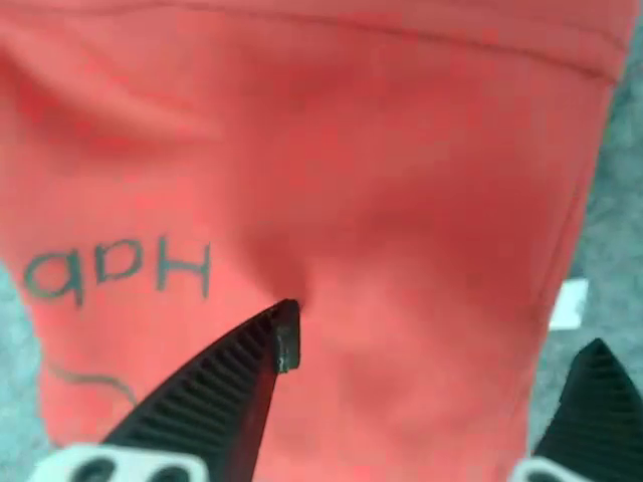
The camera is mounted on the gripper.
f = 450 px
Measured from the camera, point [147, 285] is 148 mm away.
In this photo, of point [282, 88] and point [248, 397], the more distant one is point [282, 88].
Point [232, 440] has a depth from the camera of 83 mm.
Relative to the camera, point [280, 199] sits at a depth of 130 mm.
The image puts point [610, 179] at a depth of 119 mm.
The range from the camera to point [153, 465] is 72 mm.
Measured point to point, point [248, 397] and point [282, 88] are 80 mm apart.
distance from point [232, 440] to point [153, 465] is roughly 15 mm
